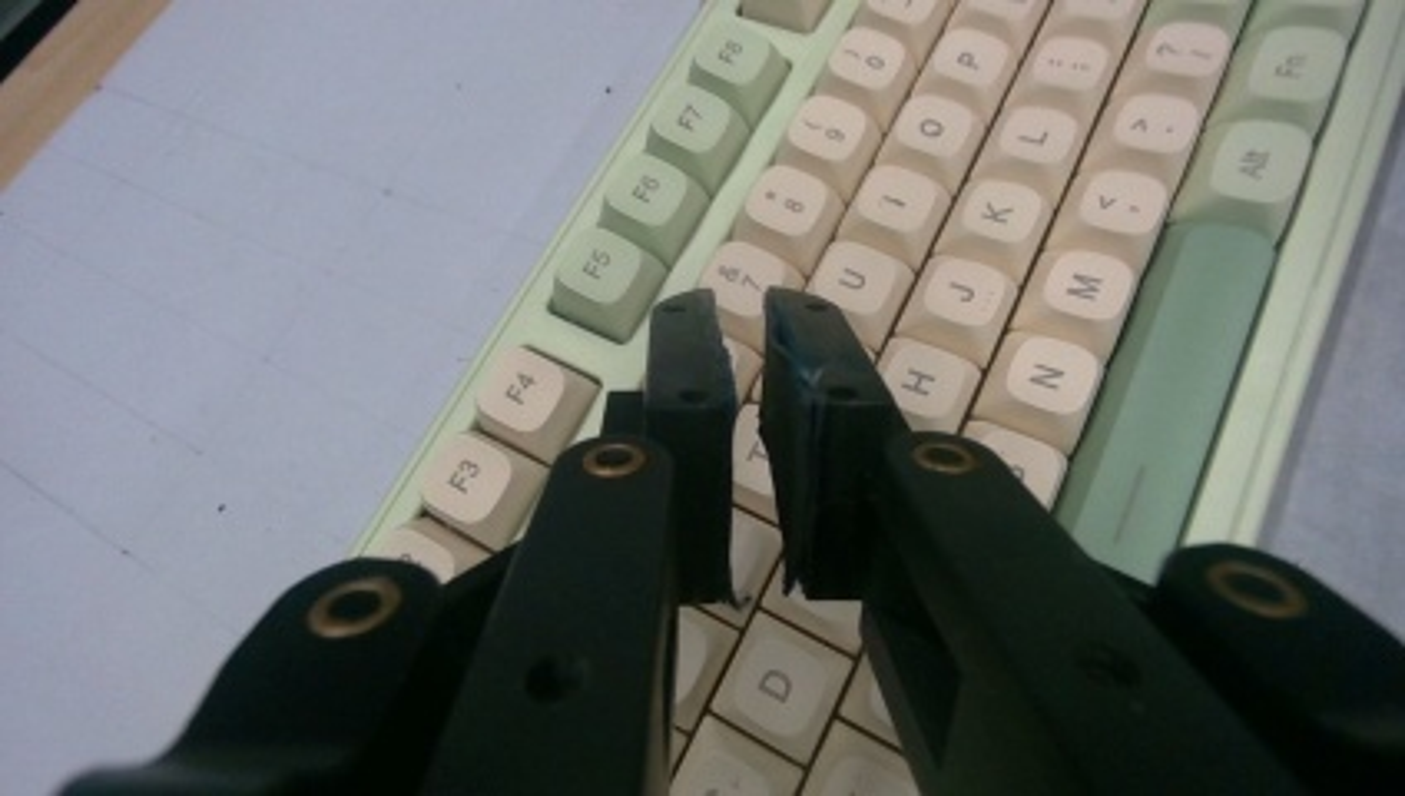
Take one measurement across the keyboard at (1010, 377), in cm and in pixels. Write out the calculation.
Physical span ≈ 13.9 cm
Opposite edges: (626, 130), (1255, 536)
Apparent span = √((1255 − 626)² + (536 − 130)²) = 749 px
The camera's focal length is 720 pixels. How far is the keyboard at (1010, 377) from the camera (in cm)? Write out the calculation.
Distance = focal length × physical span ÷ apparent span = 720 × 13.9 ÷ 749 = 13.4 cm
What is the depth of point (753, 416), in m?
0.125
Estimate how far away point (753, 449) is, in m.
0.124
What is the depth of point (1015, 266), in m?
0.133
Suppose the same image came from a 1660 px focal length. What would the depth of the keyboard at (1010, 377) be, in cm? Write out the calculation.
Distance = focal length × physical span ÷ apparent span = 1660 × 13.9 ÷ 749 = 30.8 cm
